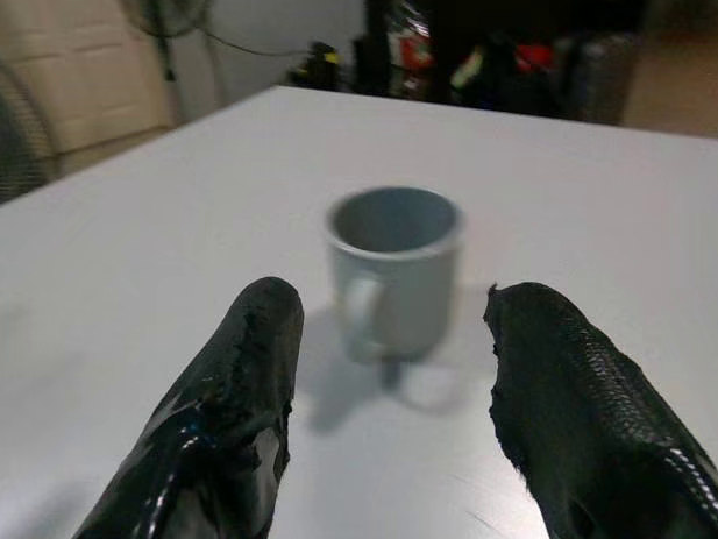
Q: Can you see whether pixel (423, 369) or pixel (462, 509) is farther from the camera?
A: pixel (423, 369)
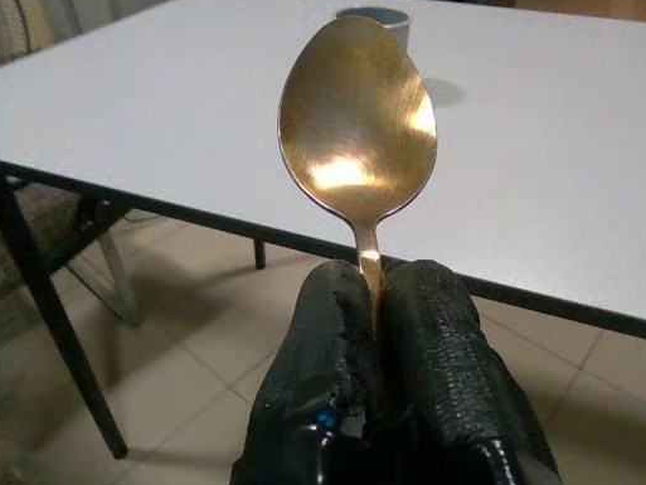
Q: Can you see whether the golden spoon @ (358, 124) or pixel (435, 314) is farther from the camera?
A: golden spoon @ (358, 124)
